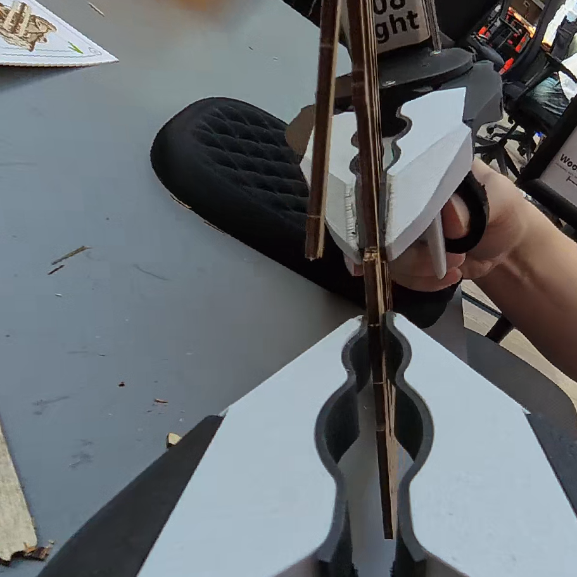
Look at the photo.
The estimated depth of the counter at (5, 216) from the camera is 216 millimeters.
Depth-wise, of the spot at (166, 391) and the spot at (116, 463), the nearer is the spot at (116, 463).
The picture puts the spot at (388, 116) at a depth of 231 millimeters.
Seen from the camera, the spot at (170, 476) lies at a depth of 84 millimeters.
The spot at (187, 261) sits 244 millimeters from the camera.
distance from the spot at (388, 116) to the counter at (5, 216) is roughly 155 millimeters
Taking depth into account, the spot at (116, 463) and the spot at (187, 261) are 106 millimeters apart.
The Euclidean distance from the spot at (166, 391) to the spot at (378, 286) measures 91 millimeters.
